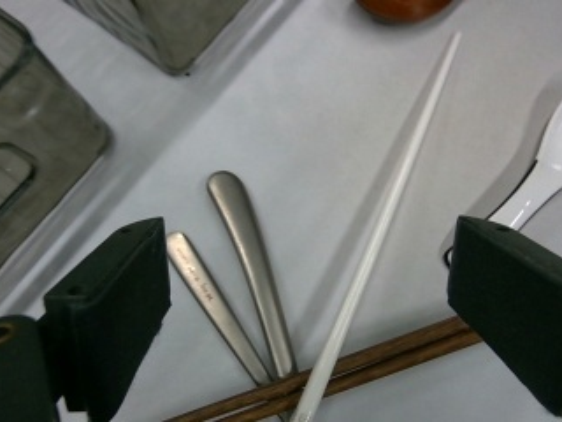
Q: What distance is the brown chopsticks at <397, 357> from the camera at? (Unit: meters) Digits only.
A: 0.170
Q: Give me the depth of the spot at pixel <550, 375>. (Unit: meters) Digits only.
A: 0.069
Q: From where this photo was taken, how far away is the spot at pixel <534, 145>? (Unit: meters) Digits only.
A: 0.204
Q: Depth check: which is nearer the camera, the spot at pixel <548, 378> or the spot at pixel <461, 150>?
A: spot at pixel <548, 378>
